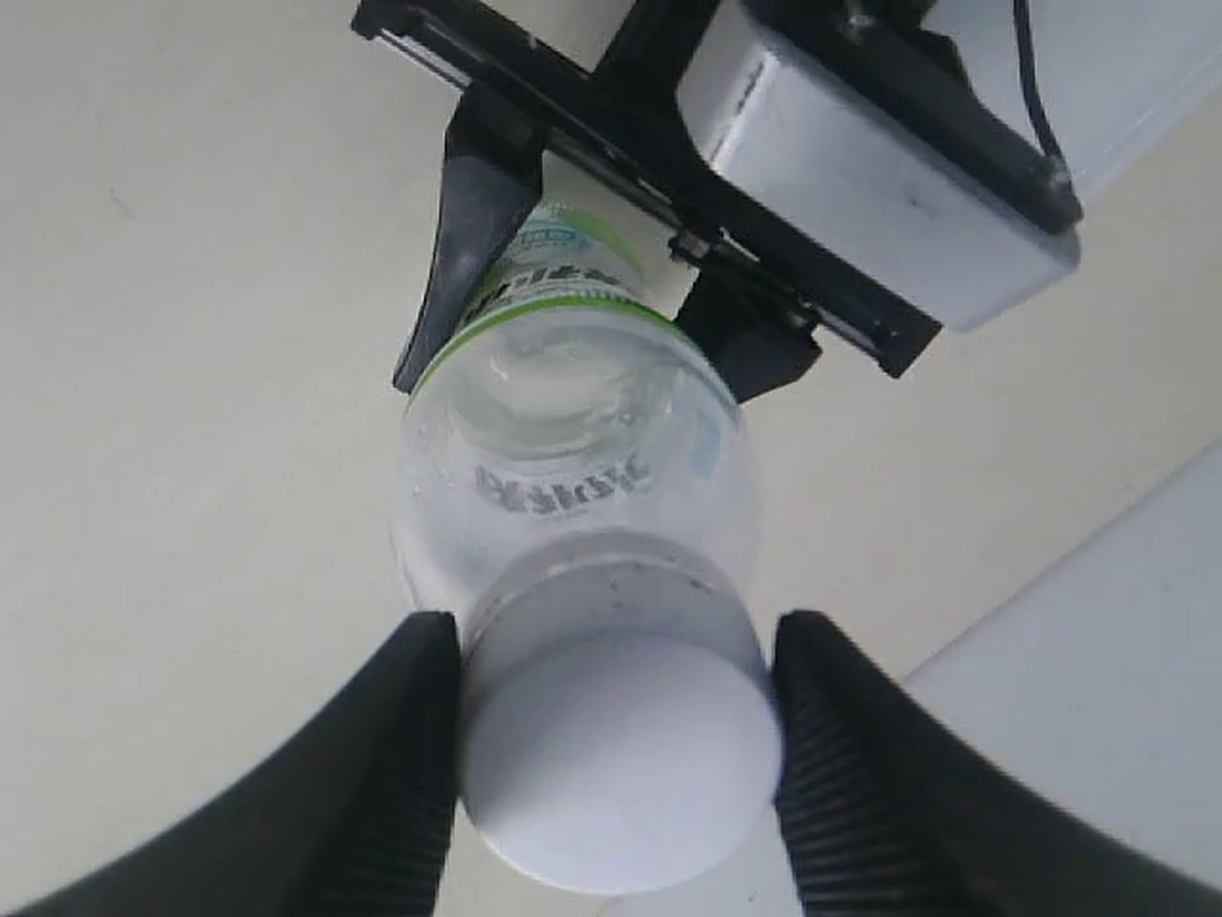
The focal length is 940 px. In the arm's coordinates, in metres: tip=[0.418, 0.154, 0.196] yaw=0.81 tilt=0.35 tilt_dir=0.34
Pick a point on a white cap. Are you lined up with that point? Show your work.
White cap: at (621, 753)
Spot straight below the gripper: (449, 307)
Offset right in the image ≈ -0.007 m, after correcting for the viewing angle (in raw pixels, the point is right of the landing spot)
Offset up in the image ≈ 0.009 m, after correcting for the viewing angle (in raw pixels, the point is below the landing spot)
Image right, in the arm's axes = (cos(yaw), sin(yaw)) = (cos(0.81), sin(0.81)) = (0.689, 0.724)
Image up, in the arm's axes = (-sin(yaw), cos(yaw)) = (-0.724, 0.689)
Move = offset right × image right + offset up × image up = -0.007 × (0.689, 0.724) + 0.009 × (-0.724, 0.689) = (-0.011, 0.001) m
Goal = tip + move = (0.418, 0.154) + (-0.011, 0.001) = (0.407, 0.155) m
Length of the move = √((-0.011)² + 0.001²) = 0.011 m
Lined up (within 0.02 m)? 0.011 < 0.02, so yes
